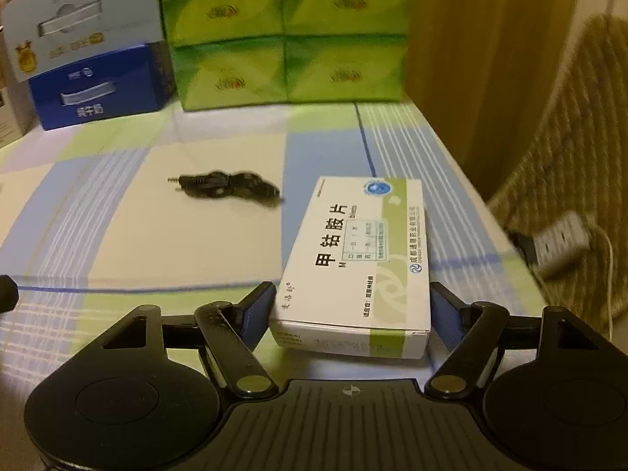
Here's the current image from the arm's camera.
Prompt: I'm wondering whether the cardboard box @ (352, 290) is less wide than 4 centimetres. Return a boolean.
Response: False

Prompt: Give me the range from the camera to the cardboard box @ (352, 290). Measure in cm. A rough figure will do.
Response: 13 centimetres.

